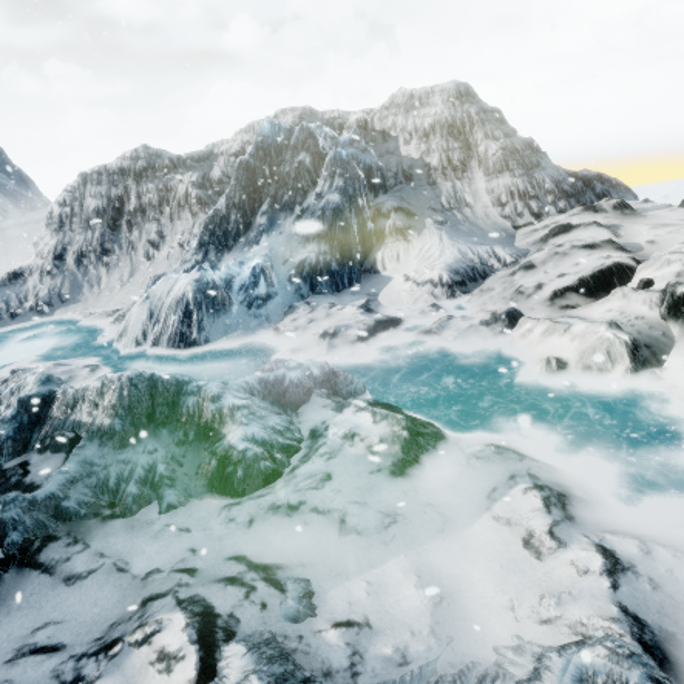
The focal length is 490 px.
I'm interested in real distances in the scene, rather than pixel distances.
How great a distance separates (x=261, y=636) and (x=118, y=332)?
10.1 meters

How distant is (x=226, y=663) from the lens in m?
3.58

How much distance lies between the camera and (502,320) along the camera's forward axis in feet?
30.0

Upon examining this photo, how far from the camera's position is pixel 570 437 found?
6.19m

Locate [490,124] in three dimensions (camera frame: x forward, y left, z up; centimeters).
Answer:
(1612, -506, 747)

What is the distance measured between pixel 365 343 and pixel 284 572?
546 centimetres

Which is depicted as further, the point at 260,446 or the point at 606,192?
the point at 606,192

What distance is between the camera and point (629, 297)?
7826 millimetres

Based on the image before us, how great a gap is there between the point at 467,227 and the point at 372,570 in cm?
1190

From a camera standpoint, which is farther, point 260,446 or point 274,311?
point 274,311

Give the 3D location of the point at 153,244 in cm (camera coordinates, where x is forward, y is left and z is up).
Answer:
(1777, 686, 361)

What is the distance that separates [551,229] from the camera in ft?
40.7

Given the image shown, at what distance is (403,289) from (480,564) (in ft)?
27.4

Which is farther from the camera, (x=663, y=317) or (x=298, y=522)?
(x=663, y=317)

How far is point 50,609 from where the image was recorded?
14.8 feet

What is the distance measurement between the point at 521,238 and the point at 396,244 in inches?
141

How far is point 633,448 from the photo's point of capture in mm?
5851

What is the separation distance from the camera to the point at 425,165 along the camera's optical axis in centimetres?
1624

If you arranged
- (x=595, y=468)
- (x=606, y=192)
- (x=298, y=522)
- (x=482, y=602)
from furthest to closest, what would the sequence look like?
(x=606, y=192), (x=595, y=468), (x=298, y=522), (x=482, y=602)

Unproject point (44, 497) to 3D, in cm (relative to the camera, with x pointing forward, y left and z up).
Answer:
(528, 305, -156)

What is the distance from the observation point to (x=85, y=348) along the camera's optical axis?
12.6 metres

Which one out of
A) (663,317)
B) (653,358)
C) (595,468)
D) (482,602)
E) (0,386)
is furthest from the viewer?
(0,386)

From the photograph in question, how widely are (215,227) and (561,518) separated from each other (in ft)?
43.6
